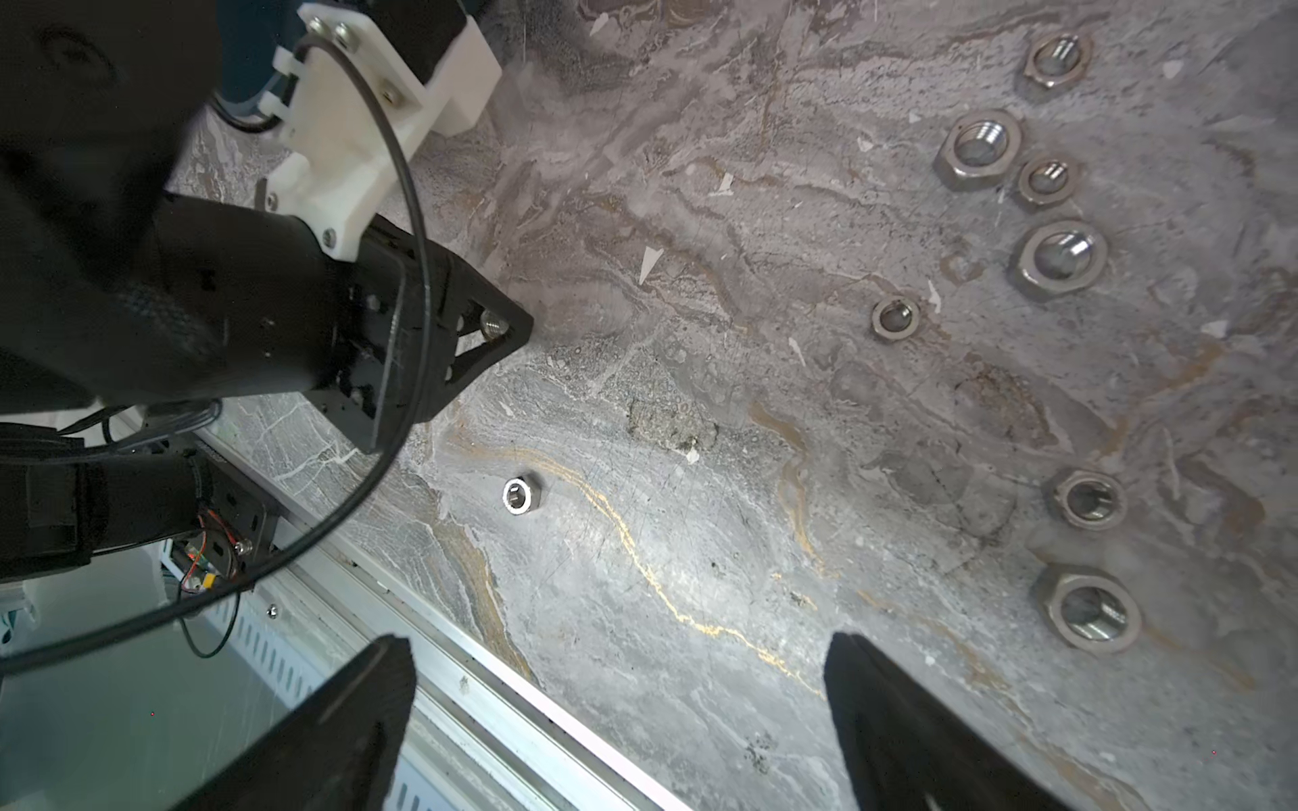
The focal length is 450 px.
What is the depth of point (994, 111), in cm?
17.7
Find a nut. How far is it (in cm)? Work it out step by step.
Location: (1084, 601)
Edges: (1065, 641), (1109, 576)
Size in the image = √((1109 − 1065)² + (641 − 576)²) = 78 px
Real size ≈ 2.6 cm
Depth = focal length × real size ÷ size in the image = 450 × 2.6 ÷ 78 = 15.0 cm
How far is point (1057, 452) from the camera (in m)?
0.167
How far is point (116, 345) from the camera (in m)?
0.113
